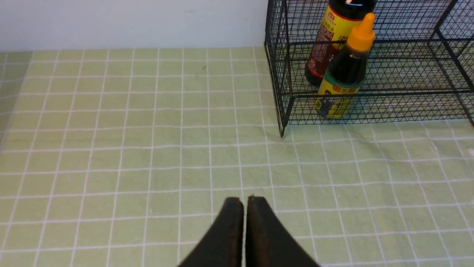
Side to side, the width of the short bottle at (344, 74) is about 0.05 meters.
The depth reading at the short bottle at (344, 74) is 0.47 meters.
